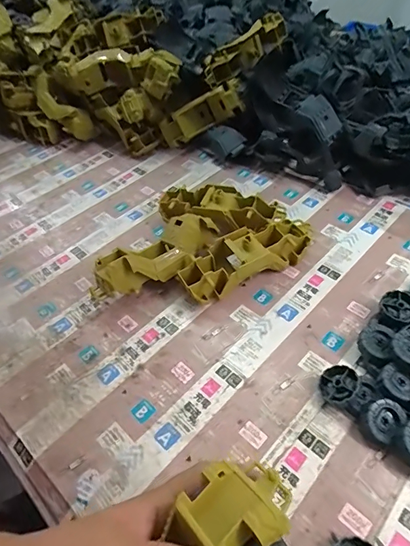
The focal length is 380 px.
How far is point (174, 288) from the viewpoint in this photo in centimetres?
49.1

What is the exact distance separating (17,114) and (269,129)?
0.511 m

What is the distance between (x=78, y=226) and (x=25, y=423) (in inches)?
12.17

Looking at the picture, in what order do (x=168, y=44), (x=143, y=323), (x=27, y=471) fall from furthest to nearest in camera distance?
(x=168, y=44) > (x=143, y=323) > (x=27, y=471)

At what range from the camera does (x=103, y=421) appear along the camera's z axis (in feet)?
1.231

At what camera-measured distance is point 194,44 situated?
69.0 centimetres

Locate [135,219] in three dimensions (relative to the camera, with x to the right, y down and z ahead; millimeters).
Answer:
(-108, -82, 589)

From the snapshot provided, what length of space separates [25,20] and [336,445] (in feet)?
3.205

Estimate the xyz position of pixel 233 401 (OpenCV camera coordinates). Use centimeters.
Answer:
(2.8, 12.8, 37.8)

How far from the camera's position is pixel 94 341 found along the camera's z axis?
1.445 feet

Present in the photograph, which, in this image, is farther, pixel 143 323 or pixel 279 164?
pixel 279 164

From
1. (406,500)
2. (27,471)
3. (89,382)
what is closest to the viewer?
(406,500)

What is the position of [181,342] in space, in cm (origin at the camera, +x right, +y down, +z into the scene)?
(-2.6, 7.8, 43.0)

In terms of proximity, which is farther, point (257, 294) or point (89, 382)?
point (257, 294)

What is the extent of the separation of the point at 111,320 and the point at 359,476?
0.992 feet

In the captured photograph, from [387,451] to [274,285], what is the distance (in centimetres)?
21.2

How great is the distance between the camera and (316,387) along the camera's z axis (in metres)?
0.379

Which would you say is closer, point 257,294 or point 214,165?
point 257,294

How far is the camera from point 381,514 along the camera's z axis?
31.1cm

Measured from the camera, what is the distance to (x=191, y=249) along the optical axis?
1.566 ft

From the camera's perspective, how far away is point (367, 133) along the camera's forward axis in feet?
1.711

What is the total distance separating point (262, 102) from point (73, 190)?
358mm

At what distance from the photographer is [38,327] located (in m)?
0.463
